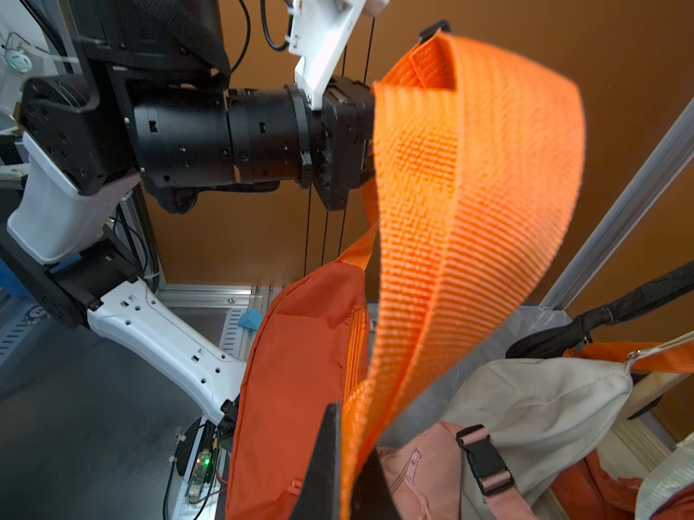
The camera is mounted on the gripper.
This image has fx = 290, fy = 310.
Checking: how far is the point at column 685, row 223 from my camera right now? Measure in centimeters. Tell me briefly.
About 56.7 cm.

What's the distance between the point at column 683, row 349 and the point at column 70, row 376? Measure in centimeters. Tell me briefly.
~85.3 cm

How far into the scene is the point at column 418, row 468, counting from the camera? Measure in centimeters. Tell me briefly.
About 41.0 cm from the camera.

